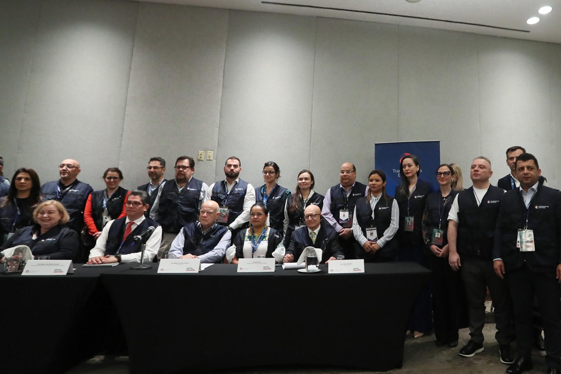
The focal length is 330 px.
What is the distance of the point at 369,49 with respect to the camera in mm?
4793

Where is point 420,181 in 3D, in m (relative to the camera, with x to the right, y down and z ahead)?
(1.37, -0.06, 3.21)

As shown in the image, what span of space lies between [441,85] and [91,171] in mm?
5026

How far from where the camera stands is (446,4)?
14.3ft

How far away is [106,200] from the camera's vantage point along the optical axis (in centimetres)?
356

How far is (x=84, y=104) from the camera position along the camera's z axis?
4.38m

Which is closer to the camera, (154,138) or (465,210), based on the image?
(465,210)

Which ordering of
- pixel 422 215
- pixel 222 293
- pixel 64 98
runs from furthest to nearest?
pixel 64 98 → pixel 422 215 → pixel 222 293

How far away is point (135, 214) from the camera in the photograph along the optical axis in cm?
276

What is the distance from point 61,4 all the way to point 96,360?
4.63 meters

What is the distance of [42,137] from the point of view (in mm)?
4258

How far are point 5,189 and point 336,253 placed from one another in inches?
142

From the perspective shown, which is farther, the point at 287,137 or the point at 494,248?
the point at 287,137

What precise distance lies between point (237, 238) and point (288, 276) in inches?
39.7

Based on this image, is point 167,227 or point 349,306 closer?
point 349,306

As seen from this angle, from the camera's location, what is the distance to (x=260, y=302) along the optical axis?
2045 millimetres

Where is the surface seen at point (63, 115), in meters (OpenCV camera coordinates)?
(-2.85, -0.93, 4.32)

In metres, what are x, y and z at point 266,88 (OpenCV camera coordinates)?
(-0.20, -1.37, 4.60)

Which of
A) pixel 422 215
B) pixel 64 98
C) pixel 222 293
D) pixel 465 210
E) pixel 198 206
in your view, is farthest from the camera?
pixel 64 98

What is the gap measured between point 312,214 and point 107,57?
3.72 metres

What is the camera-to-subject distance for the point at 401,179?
335cm

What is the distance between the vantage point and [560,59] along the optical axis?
517cm

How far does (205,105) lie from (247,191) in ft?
4.91
